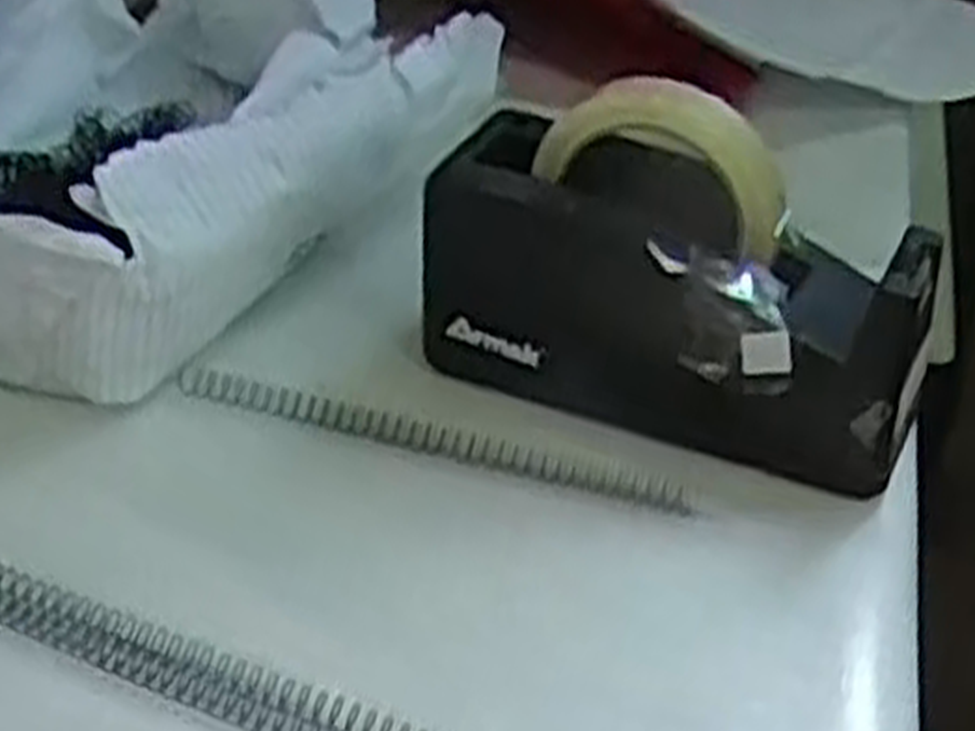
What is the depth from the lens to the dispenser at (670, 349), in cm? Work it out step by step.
Opposite edges: (424, 189), (928, 343)
Physical size parallel to the image plane ≈ 21.0 cm
Size in pixels = √((928 − 424)² + (343 − 189)²) = 527 px
Focal length ≈ 1490 px
Depth = focal length × physical size / size in pixels = 1490 × 21.0 / 527 = 59.4 cm
